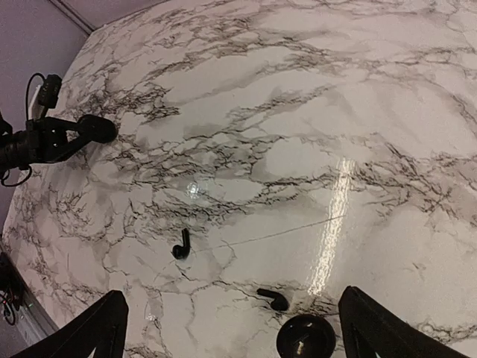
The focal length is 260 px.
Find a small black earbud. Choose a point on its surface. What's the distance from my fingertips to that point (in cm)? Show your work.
Where the fingertips would meet: pixel (235, 307), depth ≈ 9.4 cm
Small black earbud: pixel (181, 253), depth ≈ 25.4 cm
Forward = object depth − fingertip depth = 25.4 − 9.4 = 16.0 cm
Right of the fingertips ≈ -5.3 cm
Down from the fingertips ≈ 2.6 cm
Straight-line distance = √(forward² + right² + down²) = √(16.0² + (-5.3)² + 2.6²) = 17.1 cm
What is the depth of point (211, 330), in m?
0.22
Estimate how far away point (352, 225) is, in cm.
20.4
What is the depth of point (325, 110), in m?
0.25
